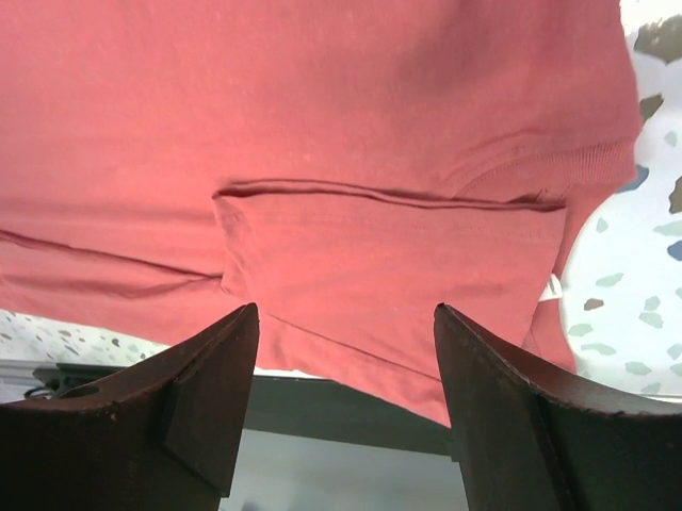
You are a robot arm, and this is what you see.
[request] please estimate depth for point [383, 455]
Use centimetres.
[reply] 45.2 centimetres.
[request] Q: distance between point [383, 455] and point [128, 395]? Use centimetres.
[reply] 43.3 centimetres.
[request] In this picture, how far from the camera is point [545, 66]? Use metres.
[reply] 0.163 metres.
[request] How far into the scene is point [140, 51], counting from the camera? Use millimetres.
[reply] 211 millimetres.
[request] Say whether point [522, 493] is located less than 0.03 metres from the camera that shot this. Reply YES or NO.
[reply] NO.
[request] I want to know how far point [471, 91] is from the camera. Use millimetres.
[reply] 178 millimetres.
